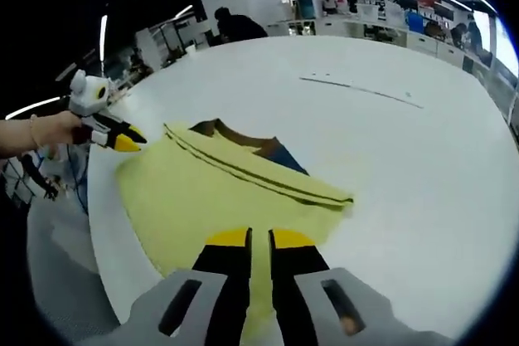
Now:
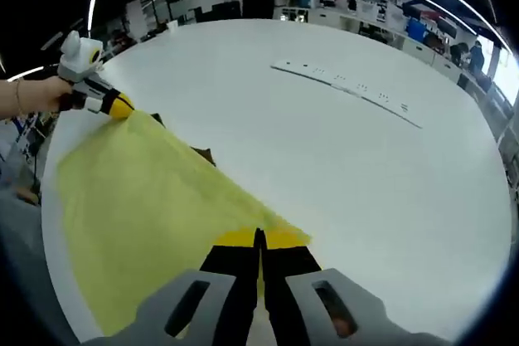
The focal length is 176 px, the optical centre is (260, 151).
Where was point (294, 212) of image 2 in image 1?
[344, 168]
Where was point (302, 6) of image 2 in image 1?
[307, 17]
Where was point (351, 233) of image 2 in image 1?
[383, 176]
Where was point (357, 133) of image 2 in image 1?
[375, 117]
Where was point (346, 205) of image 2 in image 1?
[376, 160]
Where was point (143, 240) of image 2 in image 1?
[233, 205]
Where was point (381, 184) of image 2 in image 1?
[397, 146]
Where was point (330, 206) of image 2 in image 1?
[365, 161]
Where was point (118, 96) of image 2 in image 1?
moved
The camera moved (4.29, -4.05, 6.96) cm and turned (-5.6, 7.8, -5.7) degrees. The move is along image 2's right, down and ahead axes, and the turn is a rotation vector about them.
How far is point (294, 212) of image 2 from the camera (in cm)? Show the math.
In image 1: (344, 168)
Lens distortion: too large to triangulate
Estimated depth ≈ 13.3 cm
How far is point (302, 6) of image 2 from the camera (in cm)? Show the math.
In image 1: (307, 17)
Lens distortion: too large to triangulate
Estimated depth ≈ 154.7 cm
